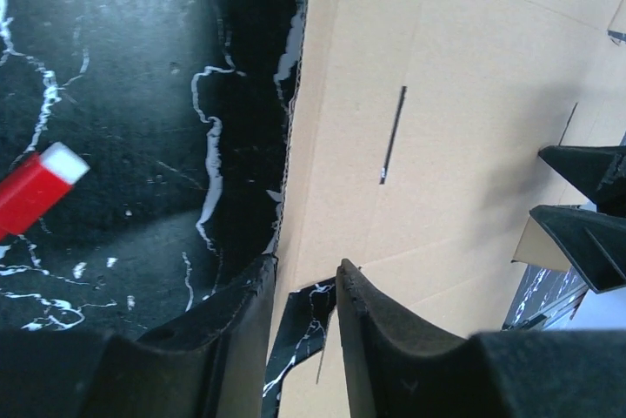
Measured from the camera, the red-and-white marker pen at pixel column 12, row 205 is 117 mm away.
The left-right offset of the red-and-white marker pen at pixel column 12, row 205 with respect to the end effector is 91 mm to the left.
